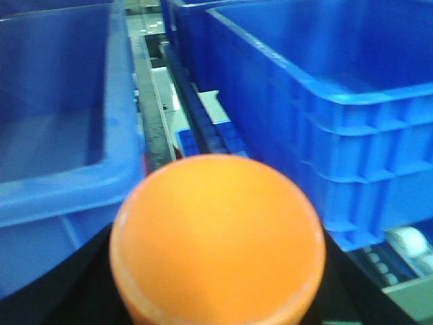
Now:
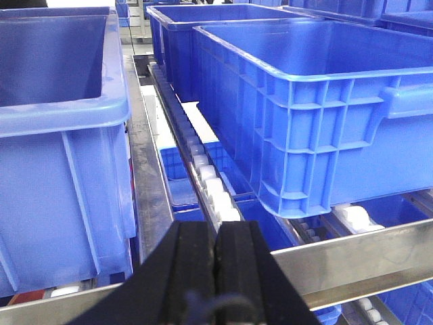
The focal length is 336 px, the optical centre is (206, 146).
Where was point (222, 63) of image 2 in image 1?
[245, 58]
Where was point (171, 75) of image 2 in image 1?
[185, 61]
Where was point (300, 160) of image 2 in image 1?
[348, 189]
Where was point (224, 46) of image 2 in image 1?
[246, 40]
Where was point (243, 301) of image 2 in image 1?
out of view
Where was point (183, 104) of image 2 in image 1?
[200, 94]
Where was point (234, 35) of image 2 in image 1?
[254, 16]
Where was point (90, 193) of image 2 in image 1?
hidden
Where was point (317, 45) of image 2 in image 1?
[349, 19]
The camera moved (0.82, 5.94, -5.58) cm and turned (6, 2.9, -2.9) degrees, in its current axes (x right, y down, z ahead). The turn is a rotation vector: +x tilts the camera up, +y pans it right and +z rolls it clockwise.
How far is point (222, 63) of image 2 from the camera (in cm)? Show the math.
In image 1: (245, 58)
Lens distortion: small
With the camera's turn undone = (245, 58) rotated by (-6, -2.9, 2.9) degrees = (231, 97)
Disparity in y = 97 - 63 = 34 px
Pixels from centre = 97 - 146 = -49 px
Depth = (focal length · move down - pixels from centre · move ahead) / disparity = (336 · 5.94 - (-49) · (-5.58)) / 34 = (1995.84 - 273.42) / 34 = 1722.42 / 34 = 50.7 cm
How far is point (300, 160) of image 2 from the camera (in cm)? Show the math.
In image 1: (348, 189)
Lens distortion: small
With the camera's turn undone = (348, 189) rotated by (-6, -2.9, 2.9) degrees = (328, 231)
Disparity in y = 231 - 160 = 71 px
Pixels from centre = 231 - 146 = 85 px
Depth = (focal length · move down - pixels from centre · move ahead) / disparity = (336 · 5.94 - 85 · (-5.58)) / 71 = (1995.84 - (-474.3)) / 71 = 2470.14 / 71 = 34.8 cm
